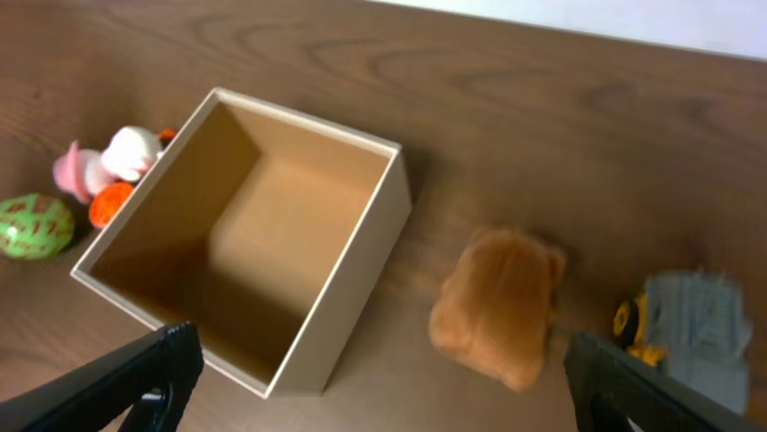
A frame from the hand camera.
the plush seen at x=491, y=312 camera distance = 249 mm
side shift to align with the plush seen at x=491, y=312 = right 71 mm
